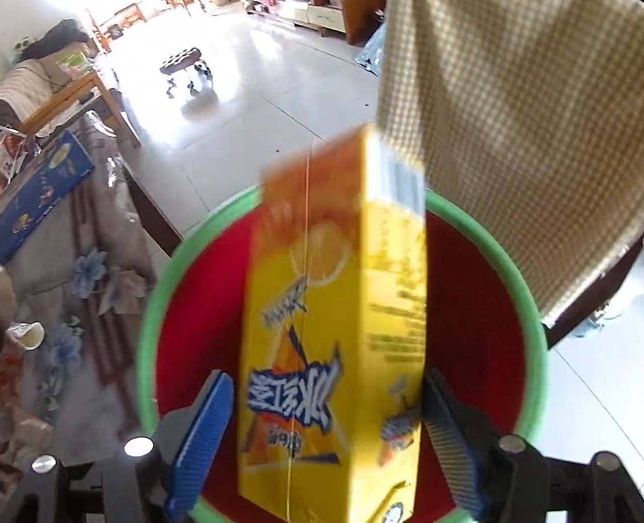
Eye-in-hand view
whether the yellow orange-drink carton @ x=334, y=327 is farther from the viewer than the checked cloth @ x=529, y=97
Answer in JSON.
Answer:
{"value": false}
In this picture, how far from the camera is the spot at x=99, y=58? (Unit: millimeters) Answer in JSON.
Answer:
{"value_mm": 2392}
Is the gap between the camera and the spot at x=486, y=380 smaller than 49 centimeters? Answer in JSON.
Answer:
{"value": true}
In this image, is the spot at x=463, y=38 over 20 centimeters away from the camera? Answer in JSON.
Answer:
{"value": true}
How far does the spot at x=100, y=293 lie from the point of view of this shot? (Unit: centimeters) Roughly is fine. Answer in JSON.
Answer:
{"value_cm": 30}
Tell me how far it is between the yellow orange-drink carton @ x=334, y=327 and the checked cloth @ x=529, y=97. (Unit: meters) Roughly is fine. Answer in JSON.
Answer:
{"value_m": 0.35}
